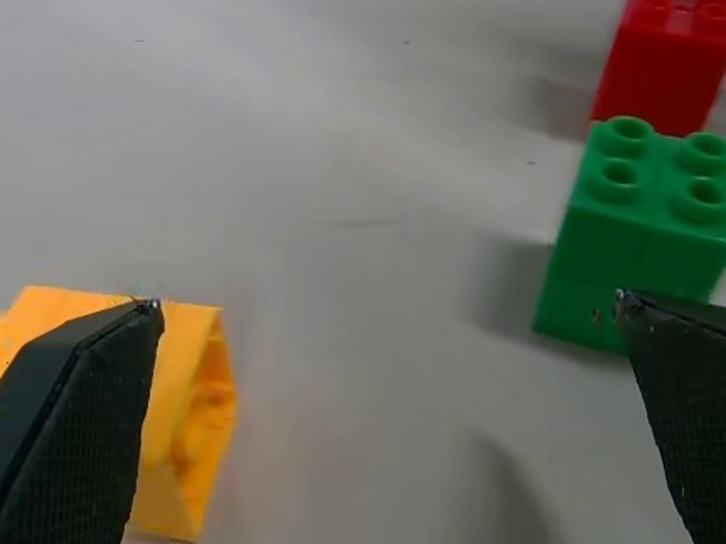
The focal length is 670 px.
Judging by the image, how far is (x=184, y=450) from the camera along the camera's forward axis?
109 mm

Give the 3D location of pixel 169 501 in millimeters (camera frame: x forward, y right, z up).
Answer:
(105, -31, -37)

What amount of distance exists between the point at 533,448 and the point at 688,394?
5.0cm

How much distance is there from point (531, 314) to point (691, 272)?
3.6cm

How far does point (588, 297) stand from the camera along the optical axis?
141 millimetres

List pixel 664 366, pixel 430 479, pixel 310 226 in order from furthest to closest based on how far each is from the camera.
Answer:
pixel 310 226, pixel 430 479, pixel 664 366

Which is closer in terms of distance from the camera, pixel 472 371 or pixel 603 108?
pixel 472 371

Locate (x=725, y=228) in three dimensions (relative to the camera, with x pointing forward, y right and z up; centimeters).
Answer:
(12.7, 6.8, 0.8)

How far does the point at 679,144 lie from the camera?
0.143m

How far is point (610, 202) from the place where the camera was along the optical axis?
0.131 m

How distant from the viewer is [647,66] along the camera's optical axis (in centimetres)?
18.9

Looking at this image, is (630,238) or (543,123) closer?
(630,238)

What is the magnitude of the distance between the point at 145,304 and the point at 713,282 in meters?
0.105

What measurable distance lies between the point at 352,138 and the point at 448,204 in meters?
0.040

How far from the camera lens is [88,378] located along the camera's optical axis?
72 mm

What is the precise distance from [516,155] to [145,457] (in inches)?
5.57

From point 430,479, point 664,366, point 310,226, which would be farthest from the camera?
point 310,226

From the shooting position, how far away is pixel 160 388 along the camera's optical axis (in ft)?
0.342

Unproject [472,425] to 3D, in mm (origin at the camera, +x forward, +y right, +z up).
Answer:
(133, 22, -31)

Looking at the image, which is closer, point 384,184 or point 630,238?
point 630,238

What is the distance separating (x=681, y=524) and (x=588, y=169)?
0.229 ft

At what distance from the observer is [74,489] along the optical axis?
0.066 metres

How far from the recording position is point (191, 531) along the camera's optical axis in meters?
0.111
